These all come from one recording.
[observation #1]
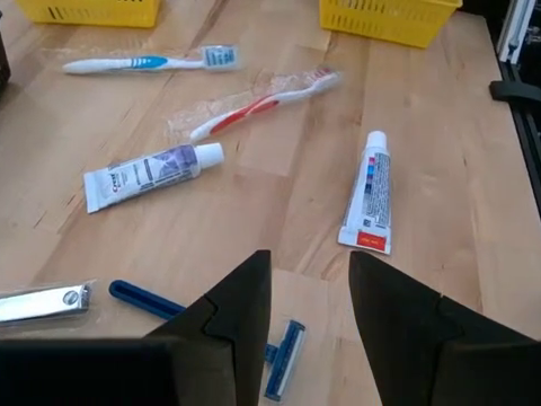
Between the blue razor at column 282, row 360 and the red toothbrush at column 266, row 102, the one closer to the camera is the blue razor.
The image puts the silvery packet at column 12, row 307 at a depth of 20.0 cm.
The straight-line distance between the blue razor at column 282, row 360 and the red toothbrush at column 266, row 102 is 21.3 cm.
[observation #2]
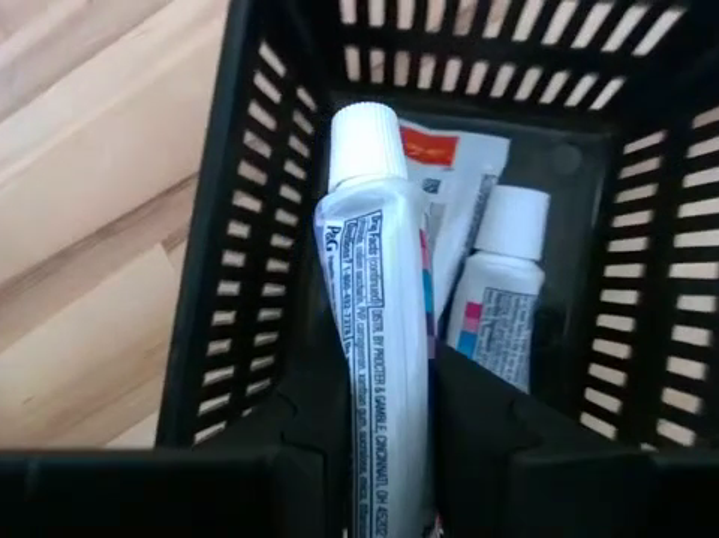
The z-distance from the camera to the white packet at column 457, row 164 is 14.0 cm.
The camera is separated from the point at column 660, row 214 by 11.9 cm.
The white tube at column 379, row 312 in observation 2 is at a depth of 7.7 cm.
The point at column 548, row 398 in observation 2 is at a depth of 14.1 cm.
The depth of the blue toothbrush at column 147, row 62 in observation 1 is 34.1 cm.
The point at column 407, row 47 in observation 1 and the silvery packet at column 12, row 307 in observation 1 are 43.5 cm apart.
